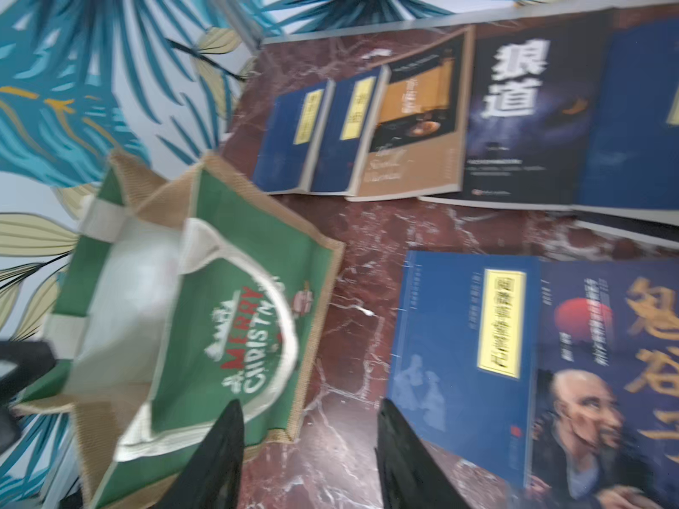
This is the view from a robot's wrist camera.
Camera-to-spot at pixel column 150, row 272 range in inches?
roughly 12.4 inches
What is the true 3D distance from the spot at pixel column 178, row 109 to the spot at pixel column 150, row 272 in inches?
roughly 15.3 inches
From where this photo was taken, how far away is the spot at pixel column 178, row 109 in inches?
roughly 21.5 inches
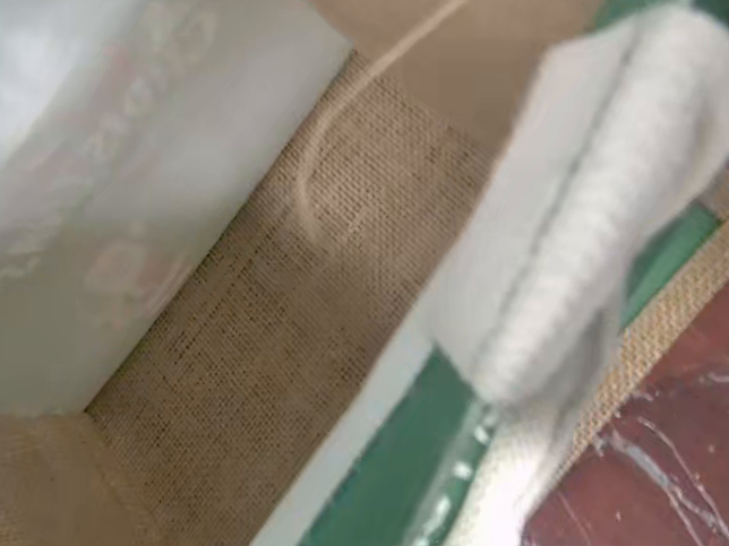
Camera-to-spot at pixel column 650, row 321 range in inches?
roughly 11.2 inches
What is the true 3D distance from the spot at pixel column 84, row 321 to the spot at pixel column 650, row 321 in inches?
roughly 8.4 inches
From where this photo was taken, how far away is the spot at pixel column 121, row 258 in inches?
roughly 11.4 inches
